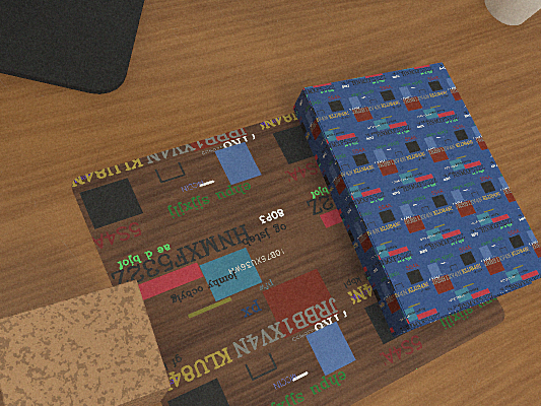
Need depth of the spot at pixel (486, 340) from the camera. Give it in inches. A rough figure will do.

21

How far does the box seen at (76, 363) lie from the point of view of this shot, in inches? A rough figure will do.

15

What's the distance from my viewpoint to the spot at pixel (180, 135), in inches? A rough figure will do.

22

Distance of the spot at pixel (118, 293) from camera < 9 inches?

No.

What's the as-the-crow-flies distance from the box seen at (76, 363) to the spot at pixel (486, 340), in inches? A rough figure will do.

14

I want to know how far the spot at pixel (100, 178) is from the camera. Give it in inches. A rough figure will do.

20

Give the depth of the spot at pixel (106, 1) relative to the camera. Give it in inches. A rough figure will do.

23

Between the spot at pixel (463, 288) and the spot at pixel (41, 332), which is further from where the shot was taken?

spot at pixel (463, 288)

